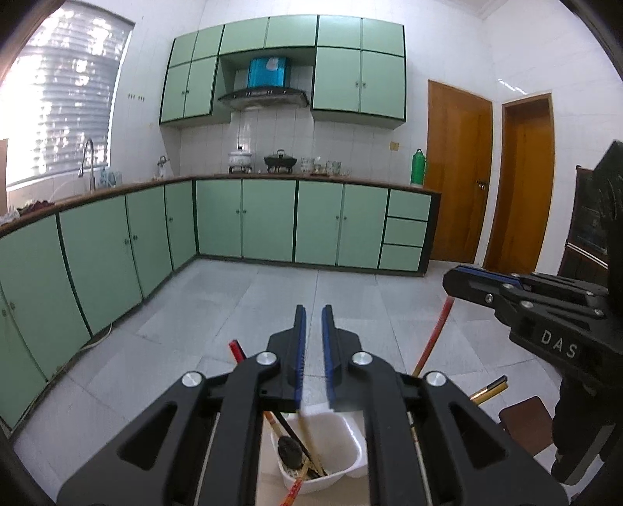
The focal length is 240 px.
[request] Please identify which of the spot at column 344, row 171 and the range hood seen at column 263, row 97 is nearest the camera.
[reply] The range hood seen at column 263, row 97 is the nearer one.
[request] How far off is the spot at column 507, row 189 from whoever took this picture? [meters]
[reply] 1.99 metres, roughly.
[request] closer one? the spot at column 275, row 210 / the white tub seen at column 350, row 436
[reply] Looks like the white tub seen at column 350, row 436.
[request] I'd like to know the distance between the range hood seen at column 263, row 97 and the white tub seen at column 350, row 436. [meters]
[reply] roughly 2.22 metres
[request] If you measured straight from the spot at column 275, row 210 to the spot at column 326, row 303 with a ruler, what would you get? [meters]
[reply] That's roughly 0.86 metres.
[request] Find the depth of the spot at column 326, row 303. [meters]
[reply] That's 1.56 metres.
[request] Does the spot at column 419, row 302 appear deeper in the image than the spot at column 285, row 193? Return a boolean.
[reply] false
